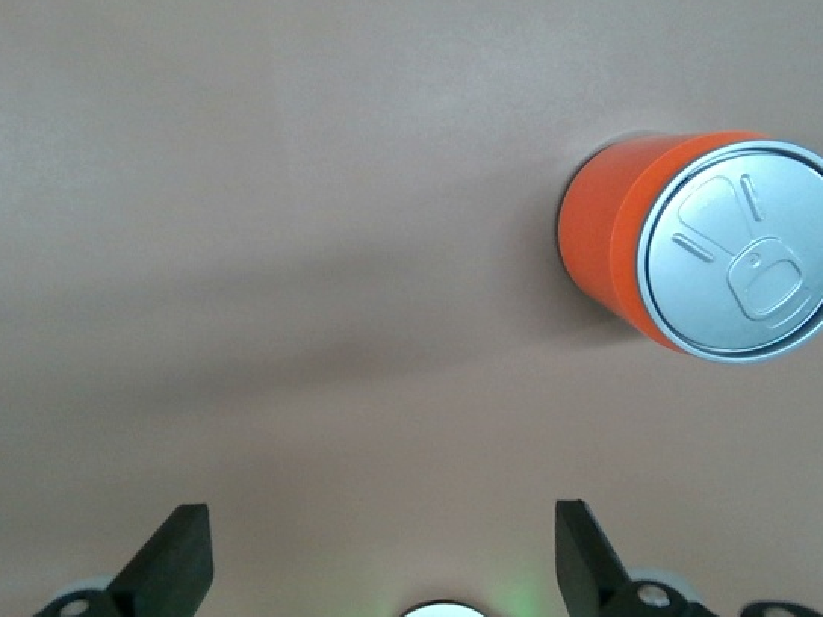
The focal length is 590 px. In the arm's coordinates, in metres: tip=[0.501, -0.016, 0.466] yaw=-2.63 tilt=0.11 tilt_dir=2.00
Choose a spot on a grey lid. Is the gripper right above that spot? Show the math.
Grey lid: at (749, 248)
Spot straight below the gripper: (411, 256)
Gap right in the picture ≈ 0.251 m
Gap up in the picture ≈ 0.034 m
Picture right, in the arm's axes = (cos(yaw), sin(yaw)) = (cos(-2.63), sin(-2.63)) = (-0.872, -0.490)
Picture up, in the arm's axes = (-sin(yaw), cos(yaw)) = (0.490, -0.872)
Move = gap right × picture right + gap up × picture up = 0.251 × (-0.872, -0.490) + 0.034 × (0.490, -0.872) = (-0.202, -0.153) m
Target = tip + move = (0.501, -0.016) + (-0.202, -0.153) = (0.299, -0.169) m
Length of the move = √((-0.202)² + (-0.153)²) = 0.253 m
Lined up (within 0.02 m)? 0.253 ≥ 0.02, so no
